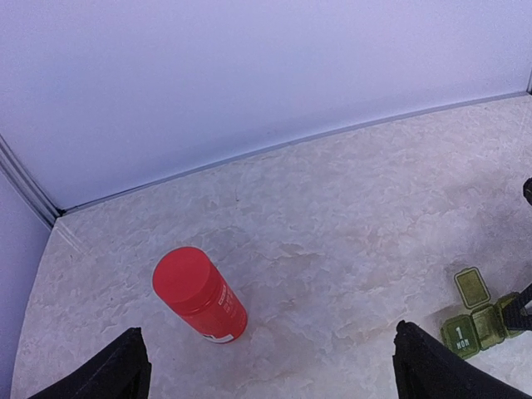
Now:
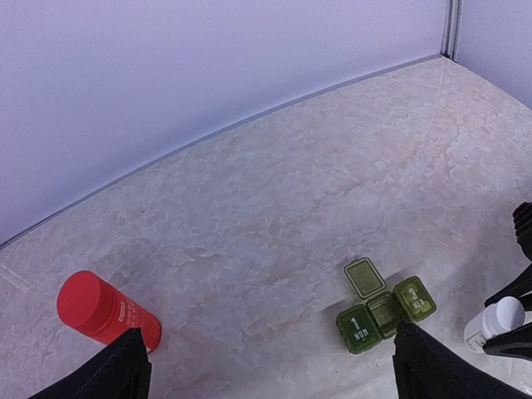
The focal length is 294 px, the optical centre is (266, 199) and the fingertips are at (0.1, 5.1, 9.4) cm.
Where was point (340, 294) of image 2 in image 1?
[430, 309]
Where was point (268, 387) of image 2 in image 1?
[349, 391]
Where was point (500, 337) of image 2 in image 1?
out of view
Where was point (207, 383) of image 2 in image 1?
[288, 379]
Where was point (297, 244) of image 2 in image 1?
[394, 256]
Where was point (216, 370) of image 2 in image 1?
[300, 367]
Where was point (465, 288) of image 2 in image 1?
out of view
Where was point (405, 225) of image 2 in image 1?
[492, 253]
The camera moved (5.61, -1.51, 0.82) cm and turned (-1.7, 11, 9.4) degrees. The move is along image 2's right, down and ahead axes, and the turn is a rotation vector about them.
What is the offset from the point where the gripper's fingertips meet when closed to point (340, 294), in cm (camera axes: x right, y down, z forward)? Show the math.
Same point in image 1: (430, 309)
Lens distortion: too large to triangulate
Depth ≈ 27.3 cm
Right of the camera ≈ 7.2 cm
Down from the camera ≈ 9.3 cm
From the fingertips = (right, down, depth) - fingertips = (7.2, 9.3, 27.3) - (0.1, 5.1, 9.4) = (7.1, 4.2, 17.9) cm
Between the fingers? no
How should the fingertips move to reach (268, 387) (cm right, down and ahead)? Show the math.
Same point in image 1: (349, 391)
Lens distortion: too large to triangulate
Depth ≈ 22.7 cm
Right of the camera ≈ 0.1 cm
Down from the camera ≈ 16.9 cm
From the fingertips = (right, down, depth) - fingertips = (0.1, 16.9, 22.7) - (0.1, 5.1, 9.4) = (0.0, 11.8, 13.3) cm
Between the fingers? no
